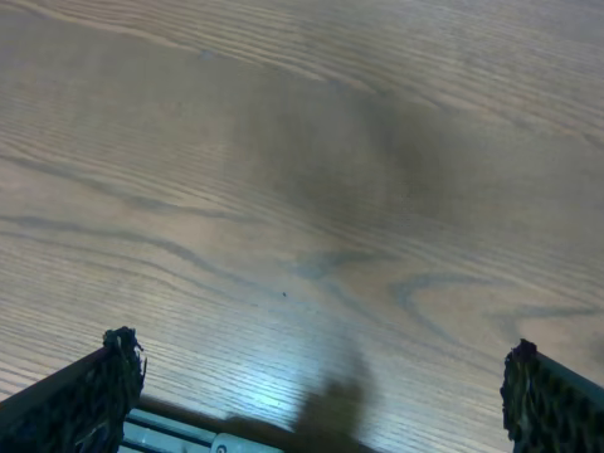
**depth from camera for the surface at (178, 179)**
Roughly 45.7cm.

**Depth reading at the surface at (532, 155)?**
43.9cm from the camera.

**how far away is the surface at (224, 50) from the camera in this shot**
Its depth is about 49.5cm.

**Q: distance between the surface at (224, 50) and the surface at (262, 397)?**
It comes to 39.3cm.

